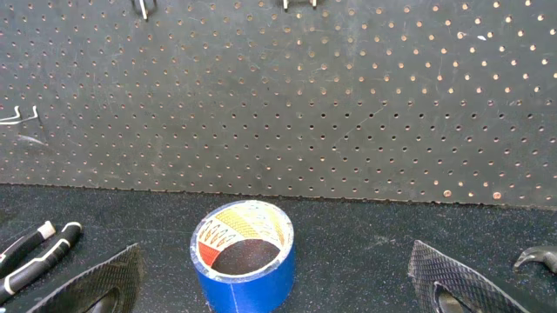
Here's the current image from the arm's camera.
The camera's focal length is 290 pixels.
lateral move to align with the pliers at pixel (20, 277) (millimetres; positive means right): -245
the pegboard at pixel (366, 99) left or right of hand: right
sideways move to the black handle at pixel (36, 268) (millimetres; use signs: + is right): -239
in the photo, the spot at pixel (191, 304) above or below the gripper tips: below
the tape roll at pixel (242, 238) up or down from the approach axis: down
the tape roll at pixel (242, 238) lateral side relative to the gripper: left
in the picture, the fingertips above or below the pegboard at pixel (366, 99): below
